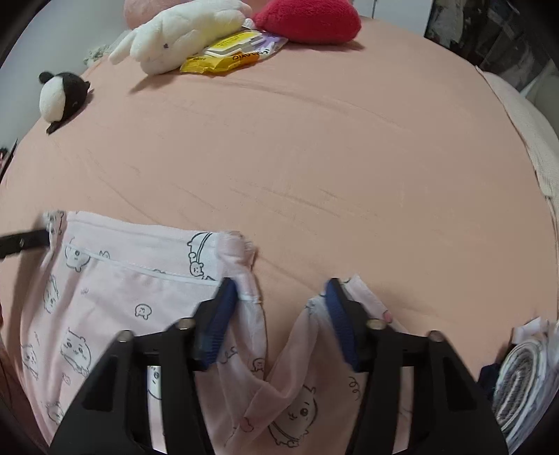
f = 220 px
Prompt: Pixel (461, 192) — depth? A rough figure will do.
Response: 14 cm

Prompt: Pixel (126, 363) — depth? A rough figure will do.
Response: 5 cm

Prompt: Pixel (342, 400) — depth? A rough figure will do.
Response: 9 cm

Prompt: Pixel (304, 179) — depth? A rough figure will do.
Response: 15 cm

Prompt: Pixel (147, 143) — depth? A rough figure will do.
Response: 17 cm

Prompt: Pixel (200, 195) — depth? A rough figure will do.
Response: 14 cm

